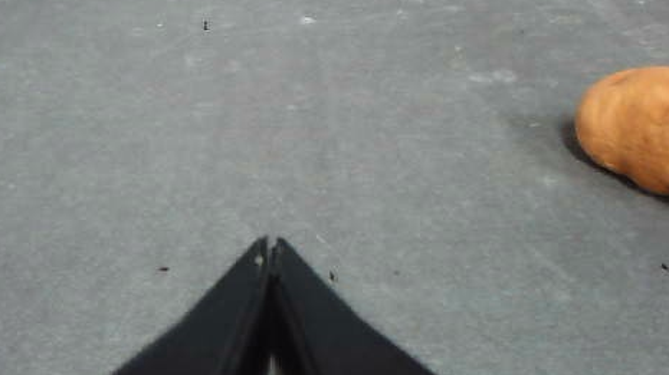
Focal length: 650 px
How far in front of the tool tip does the potato sit along the gripper's axis, ignoring sideways offset? Measure in centimetres. No need to be exact.

17 centimeters along the approach axis.

What left-right shift would put the TCP in line with the potato? Measure in centimetres. No need to be exact.

Probably 18 centimeters right.

